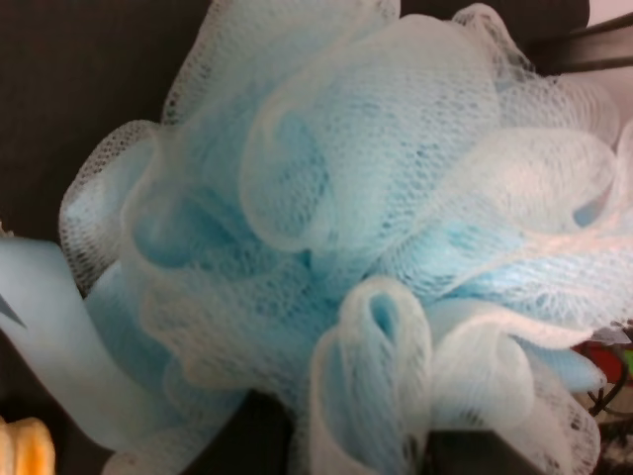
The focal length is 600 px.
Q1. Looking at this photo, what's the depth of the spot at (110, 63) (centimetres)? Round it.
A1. Close to 31 cm.

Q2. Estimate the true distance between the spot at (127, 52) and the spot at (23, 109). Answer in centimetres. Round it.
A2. It's about 6 cm.

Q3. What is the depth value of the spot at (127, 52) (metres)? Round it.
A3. About 0.32 m from the camera.

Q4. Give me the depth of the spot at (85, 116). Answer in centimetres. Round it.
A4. It's 30 cm away.

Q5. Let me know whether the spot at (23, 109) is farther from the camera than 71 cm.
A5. No.

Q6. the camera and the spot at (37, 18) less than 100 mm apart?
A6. No.

